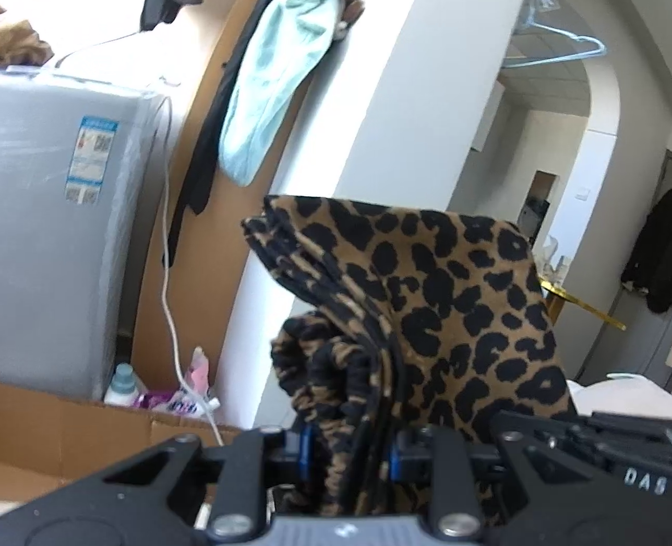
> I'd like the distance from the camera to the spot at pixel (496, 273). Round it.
Approx. 19 cm
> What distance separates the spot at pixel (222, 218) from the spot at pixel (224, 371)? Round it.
Approx. 39 cm
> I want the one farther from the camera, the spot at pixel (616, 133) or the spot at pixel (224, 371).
The spot at pixel (616, 133)
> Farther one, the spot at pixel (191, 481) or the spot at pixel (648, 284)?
The spot at pixel (648, 284)
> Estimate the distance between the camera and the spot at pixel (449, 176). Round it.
Approx. 70 cm
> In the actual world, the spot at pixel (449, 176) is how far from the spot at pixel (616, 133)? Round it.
Approx. 196 cm
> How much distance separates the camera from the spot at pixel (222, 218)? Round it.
Approx. 88 cm
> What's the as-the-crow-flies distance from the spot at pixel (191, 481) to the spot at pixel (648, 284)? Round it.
Approx. 288 cm
